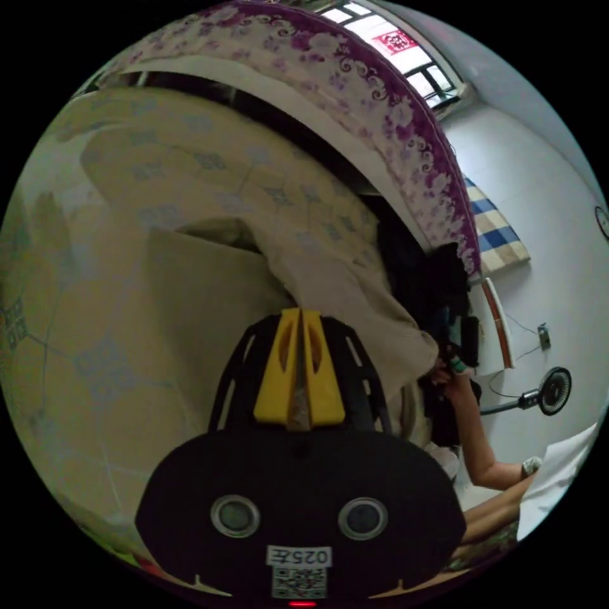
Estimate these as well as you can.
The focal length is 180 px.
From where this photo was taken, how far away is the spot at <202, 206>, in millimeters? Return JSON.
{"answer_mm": 270}
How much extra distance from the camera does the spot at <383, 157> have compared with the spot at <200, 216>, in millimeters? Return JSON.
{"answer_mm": 144}
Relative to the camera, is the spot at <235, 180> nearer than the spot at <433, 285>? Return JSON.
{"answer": true}
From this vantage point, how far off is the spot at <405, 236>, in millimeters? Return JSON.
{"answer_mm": 732}
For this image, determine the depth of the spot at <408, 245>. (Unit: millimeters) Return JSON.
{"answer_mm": 727}
